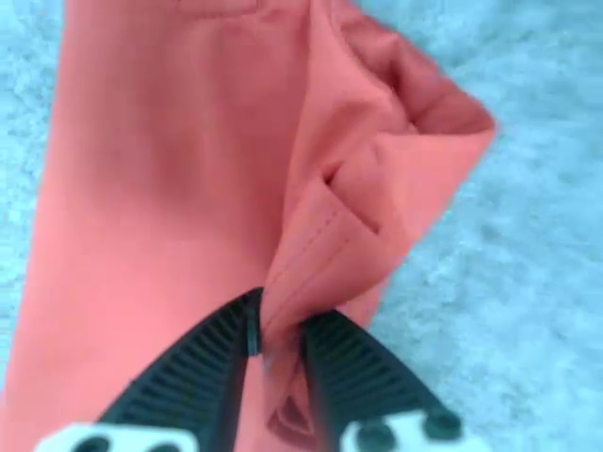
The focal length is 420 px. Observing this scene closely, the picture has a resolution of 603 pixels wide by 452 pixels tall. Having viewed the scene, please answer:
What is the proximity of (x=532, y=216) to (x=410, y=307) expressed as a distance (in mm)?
53

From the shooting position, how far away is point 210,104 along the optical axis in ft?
0.451

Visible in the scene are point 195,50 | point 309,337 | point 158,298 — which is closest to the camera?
point 309,337

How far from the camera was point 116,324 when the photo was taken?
159mm

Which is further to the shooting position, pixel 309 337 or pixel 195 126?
pixel 195 126

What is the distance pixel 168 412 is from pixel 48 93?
0.124m

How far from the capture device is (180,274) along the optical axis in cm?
15.1

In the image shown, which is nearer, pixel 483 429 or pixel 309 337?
pixel 309 337

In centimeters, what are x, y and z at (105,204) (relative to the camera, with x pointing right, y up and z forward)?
(-6.7, 0.8, 14.7)

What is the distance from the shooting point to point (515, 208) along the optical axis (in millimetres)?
148

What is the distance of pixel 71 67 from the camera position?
0.142 m

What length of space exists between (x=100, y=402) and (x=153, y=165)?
0.096 metres

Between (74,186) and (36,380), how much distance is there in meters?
0.082

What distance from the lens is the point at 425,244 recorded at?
0.154 meters

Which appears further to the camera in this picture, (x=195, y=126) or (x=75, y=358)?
(x=75, y=358)

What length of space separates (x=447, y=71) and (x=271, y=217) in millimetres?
74

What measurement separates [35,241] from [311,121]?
0.371 ft

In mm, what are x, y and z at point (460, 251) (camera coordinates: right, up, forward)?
(58, -9, 154)

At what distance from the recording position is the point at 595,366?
0.529 ft

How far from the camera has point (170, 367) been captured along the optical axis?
9.4 centimetres

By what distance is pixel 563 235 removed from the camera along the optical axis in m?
0.150

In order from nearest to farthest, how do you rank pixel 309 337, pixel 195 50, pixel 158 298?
1. pixel 309 337
2. pixel 195 50
3. pixel 158 298

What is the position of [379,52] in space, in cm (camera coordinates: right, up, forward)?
(2.3, 5.1, 12.5)
